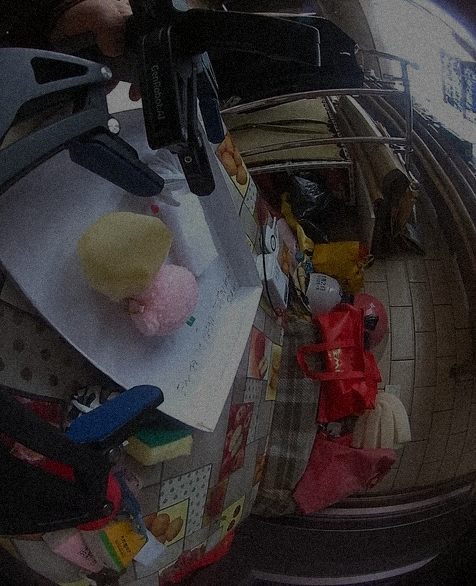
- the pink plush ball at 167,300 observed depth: 17.1 cm.
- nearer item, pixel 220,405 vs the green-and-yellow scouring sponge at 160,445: The green-and-yellow scouring sponge at 160,445.
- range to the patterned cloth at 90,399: 12.1 cm.
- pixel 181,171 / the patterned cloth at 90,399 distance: 20.4 cm.
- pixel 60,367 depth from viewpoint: 12.3 cm.
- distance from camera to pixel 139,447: 14.8 cm.
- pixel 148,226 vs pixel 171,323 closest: Pixel 148,226.
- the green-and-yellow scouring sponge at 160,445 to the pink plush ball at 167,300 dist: 12.7 cm.
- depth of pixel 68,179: 12.4 cm.
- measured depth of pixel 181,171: 18.8 cm.
